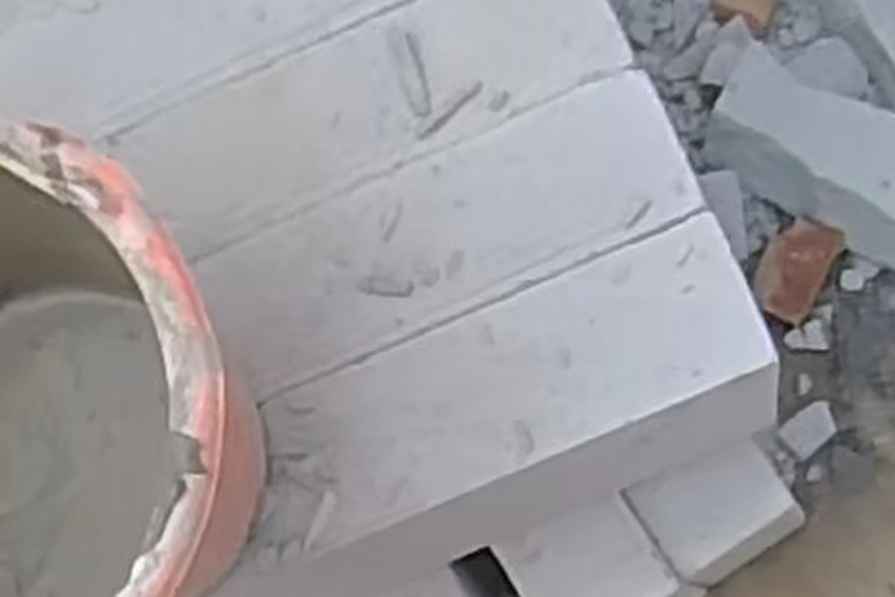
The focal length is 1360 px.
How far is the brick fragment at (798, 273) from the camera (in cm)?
115.8
